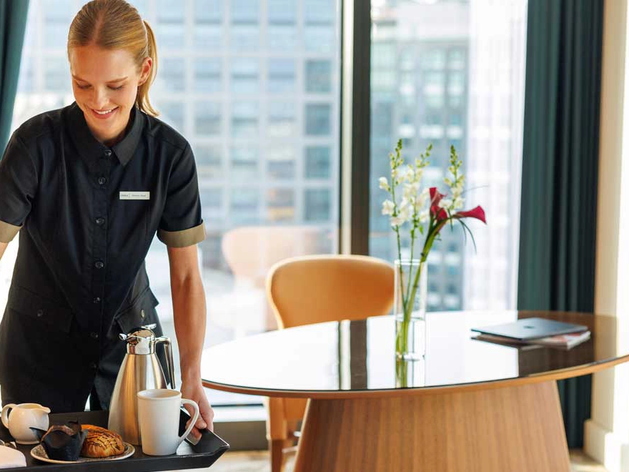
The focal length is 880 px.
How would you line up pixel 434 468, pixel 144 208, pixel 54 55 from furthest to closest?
pixel 54 55 > pixel 434 468 > pixel 144 208

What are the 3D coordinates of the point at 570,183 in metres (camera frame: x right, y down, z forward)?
(1.17, -0.24, 3.98)

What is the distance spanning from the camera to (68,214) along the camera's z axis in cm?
191

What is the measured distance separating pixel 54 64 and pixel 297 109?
1088 millimetres

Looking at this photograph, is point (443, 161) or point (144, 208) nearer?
point (144, 208)

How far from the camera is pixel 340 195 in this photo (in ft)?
13.7

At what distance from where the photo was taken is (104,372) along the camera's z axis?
2038mm

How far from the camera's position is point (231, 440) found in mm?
4055

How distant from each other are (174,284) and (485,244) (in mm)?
2450

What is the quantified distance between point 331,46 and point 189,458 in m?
2.91

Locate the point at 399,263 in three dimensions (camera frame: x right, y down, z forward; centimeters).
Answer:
(24, 8, 248)

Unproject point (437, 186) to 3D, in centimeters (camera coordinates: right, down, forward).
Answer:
(58, -24, 416)

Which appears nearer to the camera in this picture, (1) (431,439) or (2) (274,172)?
(1) (431,439)

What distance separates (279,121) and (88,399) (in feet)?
6.81

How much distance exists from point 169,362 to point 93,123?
530 mm

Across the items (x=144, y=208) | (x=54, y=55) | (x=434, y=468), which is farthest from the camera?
(x=54, y=55)

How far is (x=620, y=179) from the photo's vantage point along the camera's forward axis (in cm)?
382

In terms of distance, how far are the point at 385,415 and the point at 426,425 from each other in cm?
12

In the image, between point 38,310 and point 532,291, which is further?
point 532,291

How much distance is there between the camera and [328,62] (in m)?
4.09

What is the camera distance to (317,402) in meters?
2.43

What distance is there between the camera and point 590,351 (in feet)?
8.47

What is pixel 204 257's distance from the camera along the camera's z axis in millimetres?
4111
